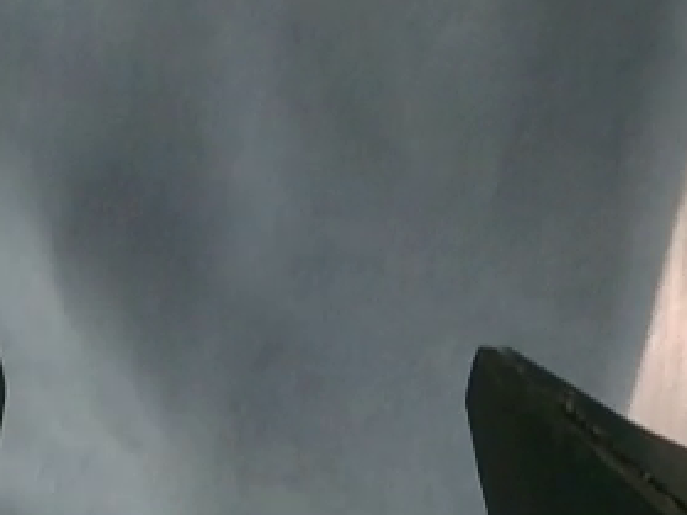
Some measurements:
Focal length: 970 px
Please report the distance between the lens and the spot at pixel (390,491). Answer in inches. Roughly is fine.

8 in

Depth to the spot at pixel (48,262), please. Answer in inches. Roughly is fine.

8 in

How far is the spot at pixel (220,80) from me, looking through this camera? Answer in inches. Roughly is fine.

7 in

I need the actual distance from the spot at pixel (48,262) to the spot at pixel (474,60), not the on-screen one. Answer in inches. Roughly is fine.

4 in

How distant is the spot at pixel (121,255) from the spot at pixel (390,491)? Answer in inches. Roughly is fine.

3 in

